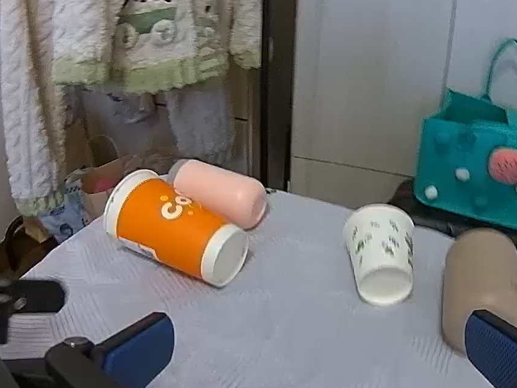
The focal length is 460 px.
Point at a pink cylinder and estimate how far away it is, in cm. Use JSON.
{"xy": [220, 192], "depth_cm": 49.7}
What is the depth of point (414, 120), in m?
1.01
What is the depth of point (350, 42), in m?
0.97
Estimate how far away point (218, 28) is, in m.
0.92
